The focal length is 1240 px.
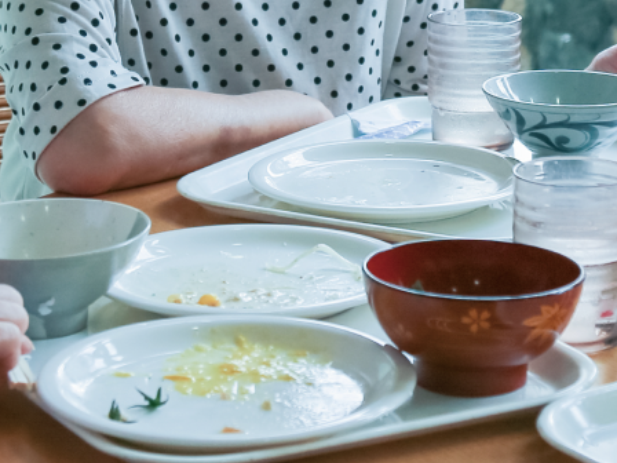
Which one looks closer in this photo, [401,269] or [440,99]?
[401,269]

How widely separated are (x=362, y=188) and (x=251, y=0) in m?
0.65

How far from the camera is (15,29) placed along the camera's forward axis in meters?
1.64

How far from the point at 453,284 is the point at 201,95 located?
670 millimetres

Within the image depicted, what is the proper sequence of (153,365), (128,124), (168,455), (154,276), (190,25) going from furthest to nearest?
(190,25), (128,124), (154,276), (153,365), (168,455)

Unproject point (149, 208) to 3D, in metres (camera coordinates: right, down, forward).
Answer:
(-0.18, -0.03, 1.42)

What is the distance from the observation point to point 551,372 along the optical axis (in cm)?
99

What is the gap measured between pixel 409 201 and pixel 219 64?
0.69m

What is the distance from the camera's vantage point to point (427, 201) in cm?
138

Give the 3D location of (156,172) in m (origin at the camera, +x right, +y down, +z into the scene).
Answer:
(-0.19, -0.07, 1.52)

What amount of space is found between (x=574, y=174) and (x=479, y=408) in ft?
1.11

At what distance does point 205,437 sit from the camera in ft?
2.73

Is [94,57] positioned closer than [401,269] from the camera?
No

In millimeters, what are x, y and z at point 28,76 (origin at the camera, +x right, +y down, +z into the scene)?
(-364, -202, 1596)

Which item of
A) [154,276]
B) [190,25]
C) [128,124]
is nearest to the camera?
[154,276]

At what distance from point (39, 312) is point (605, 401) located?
0.46 metres

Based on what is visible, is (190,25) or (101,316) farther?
(190,25)

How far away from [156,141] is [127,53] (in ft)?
1.43

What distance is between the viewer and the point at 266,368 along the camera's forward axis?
0.98 meters

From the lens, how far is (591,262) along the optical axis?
1.06 meters

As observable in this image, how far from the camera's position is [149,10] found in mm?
1897

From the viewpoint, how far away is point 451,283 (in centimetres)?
103

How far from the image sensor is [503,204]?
4.58ft
